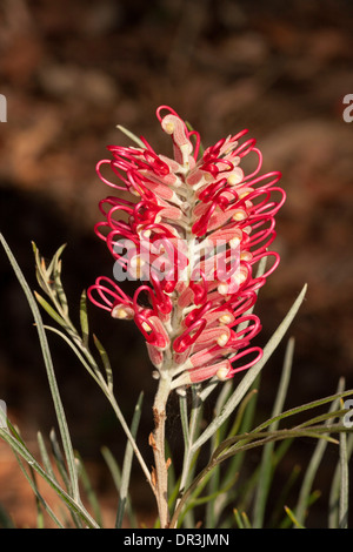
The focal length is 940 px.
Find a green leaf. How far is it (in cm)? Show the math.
Position in the image: (270, 446)
Endpoints: (255, 526), (291, 341)
Span in pixels = sqrt((291 - 255)^2 + (526 - 341)^2) = 188 px
Real span ≈ 7.1 cm
Distance from the camera = focal length * real span / span in pixels = 940 * 7.1 / 188 = 35.5 cm
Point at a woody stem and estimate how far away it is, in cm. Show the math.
Position in the image: (160, 450)
Endpoints: (161, 372), (161, 527)
Span in pixels = 527 - 372 = 155 px
Real span ≈ 4.7 cm
Distance from the camera = focal length * real span / span in pixels = 940 * 4.7 / 155 = 28.5 cm
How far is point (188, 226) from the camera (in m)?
0.281
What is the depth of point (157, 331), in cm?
27.6
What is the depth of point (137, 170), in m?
0.279
